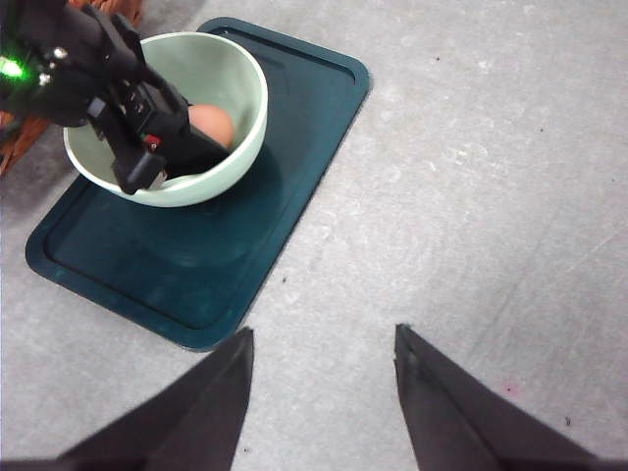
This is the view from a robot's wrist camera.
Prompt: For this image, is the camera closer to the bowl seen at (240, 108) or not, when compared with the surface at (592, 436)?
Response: No.

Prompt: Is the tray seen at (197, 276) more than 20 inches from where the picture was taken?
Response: No.

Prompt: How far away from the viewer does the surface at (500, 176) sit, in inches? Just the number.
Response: 13.5

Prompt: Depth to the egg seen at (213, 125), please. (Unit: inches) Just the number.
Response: 12.0

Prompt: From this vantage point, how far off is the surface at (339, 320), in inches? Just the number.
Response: 11.7

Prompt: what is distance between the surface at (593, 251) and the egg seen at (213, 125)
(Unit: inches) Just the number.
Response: 11.1

